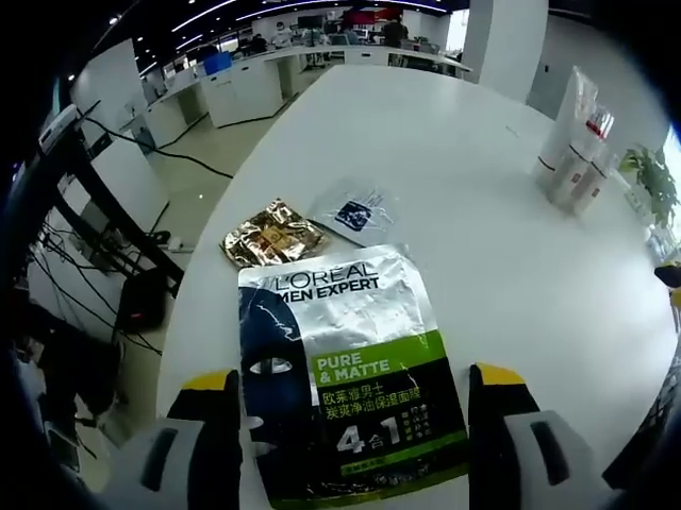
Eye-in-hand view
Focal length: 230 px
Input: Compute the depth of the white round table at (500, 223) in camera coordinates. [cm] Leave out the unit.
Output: 16.7
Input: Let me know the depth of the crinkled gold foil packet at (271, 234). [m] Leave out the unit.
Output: 0.156
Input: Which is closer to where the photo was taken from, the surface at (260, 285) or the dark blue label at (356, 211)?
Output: surface at (260, 285)
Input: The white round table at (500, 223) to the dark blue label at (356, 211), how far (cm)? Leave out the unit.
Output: 13.0
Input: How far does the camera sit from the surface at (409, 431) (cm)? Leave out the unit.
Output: 9.3
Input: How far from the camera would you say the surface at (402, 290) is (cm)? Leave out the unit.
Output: 13.6
